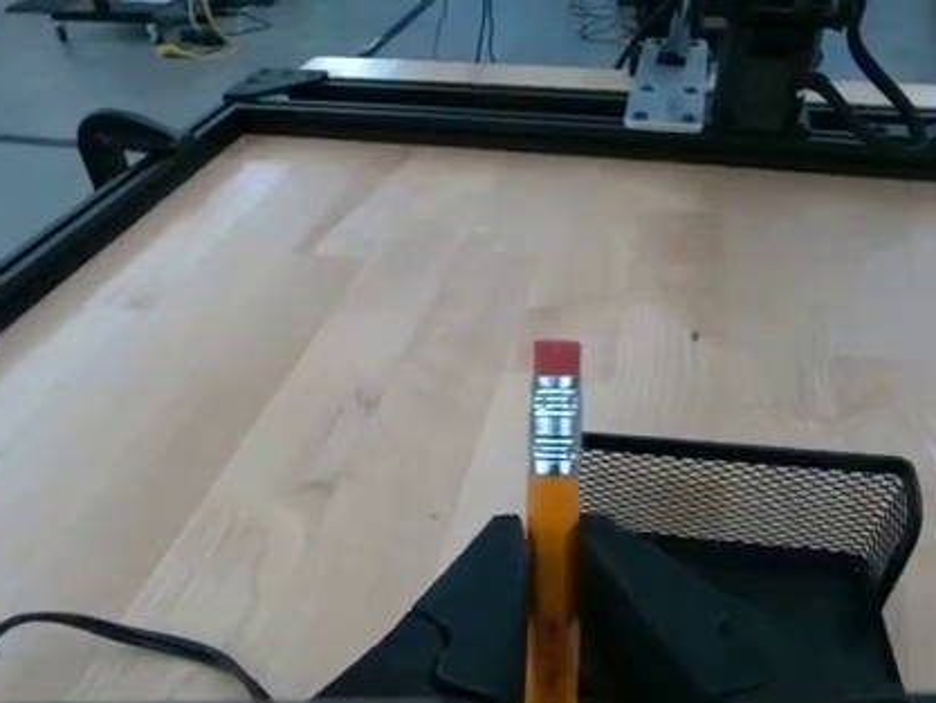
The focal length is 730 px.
Give the depth of the orange pencil at 555,506 relative to the camera. Answer in mm.

103

Move the end effector until it points at the orange pencil at 555,506 — how far in each direction, sideways and vertical in mm? Positive means right and up.

(1, 7)

